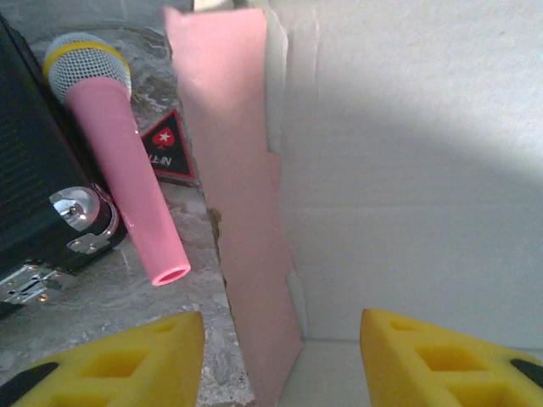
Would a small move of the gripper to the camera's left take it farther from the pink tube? No.
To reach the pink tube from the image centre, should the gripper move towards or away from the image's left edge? Towards.
